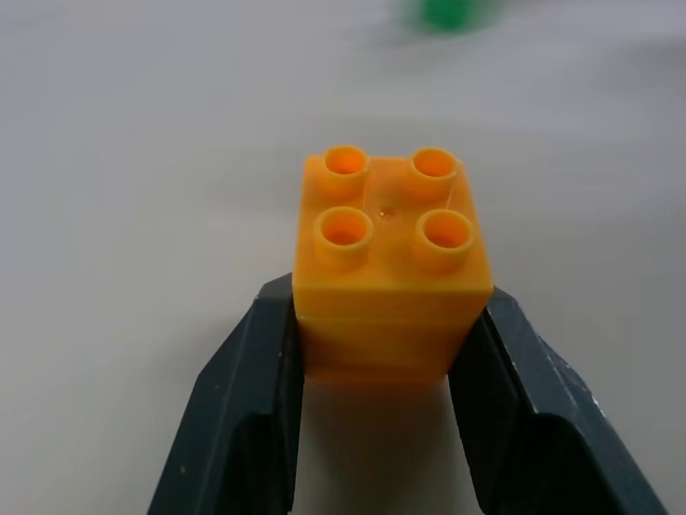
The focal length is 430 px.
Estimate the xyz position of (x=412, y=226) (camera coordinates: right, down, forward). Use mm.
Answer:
(12, -6, 75)

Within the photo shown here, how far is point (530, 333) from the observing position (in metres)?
0.069

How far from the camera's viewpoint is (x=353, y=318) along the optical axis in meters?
0.072

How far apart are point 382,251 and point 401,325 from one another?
13 mm

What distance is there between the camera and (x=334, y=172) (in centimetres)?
8.4

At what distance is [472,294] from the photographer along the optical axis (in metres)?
0.067

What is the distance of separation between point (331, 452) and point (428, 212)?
0.046 m

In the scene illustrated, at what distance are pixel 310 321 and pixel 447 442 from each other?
0.033 meters

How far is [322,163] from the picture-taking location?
0.081 meters

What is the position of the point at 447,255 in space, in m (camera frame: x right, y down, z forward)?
(0.016, -0.001, 0.065)

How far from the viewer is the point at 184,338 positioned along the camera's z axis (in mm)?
90

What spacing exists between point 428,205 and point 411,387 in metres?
0.036

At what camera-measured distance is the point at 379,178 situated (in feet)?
0.277

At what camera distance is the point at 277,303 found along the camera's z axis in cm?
7.5

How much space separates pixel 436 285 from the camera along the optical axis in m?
0.067

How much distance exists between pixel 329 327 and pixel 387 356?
0.014 meters

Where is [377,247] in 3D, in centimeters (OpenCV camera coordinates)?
(0.6, -0.2, 7.2)

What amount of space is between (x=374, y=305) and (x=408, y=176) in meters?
0.027
